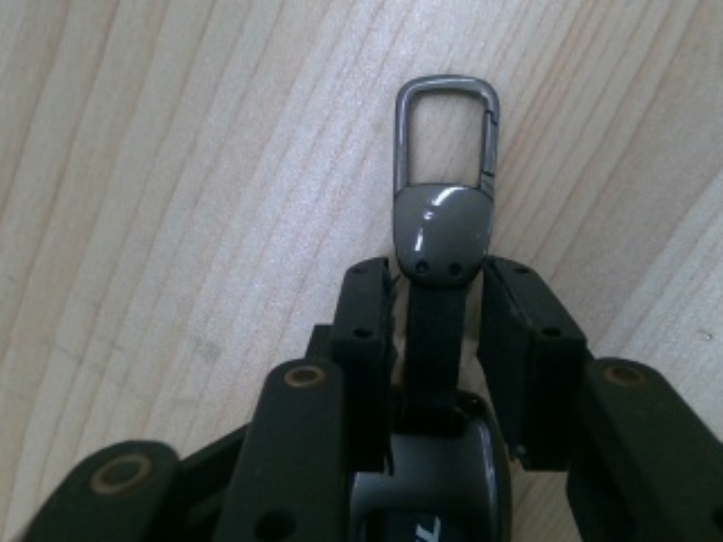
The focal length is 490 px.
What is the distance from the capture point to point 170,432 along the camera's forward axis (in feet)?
0.427

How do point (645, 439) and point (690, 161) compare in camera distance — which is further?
point (690, 161)

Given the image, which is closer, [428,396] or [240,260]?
[428,396]

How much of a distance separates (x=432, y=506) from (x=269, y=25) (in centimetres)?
10.2

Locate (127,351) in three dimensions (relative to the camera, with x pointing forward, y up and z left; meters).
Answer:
(0.127, -0.020, 0.059)

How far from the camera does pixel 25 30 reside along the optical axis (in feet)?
0.369

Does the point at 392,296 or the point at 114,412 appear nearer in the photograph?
the point at 392,296

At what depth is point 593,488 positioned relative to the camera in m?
0.065

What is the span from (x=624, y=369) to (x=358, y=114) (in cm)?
7.2

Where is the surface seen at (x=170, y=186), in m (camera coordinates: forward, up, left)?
(0.116, 0.020, 0.044)

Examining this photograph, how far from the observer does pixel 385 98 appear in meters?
0.105

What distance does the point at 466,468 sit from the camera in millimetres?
89

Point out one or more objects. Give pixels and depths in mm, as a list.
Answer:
- carabiner clip (448, 125): 104 mm
- key fob (443, 226): 86 mm

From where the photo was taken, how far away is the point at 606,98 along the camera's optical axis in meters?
0.099

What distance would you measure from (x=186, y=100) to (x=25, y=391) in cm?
8.9

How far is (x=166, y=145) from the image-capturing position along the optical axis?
11.4cm

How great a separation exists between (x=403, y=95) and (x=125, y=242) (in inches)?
2.93

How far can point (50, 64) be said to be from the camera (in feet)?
0.372
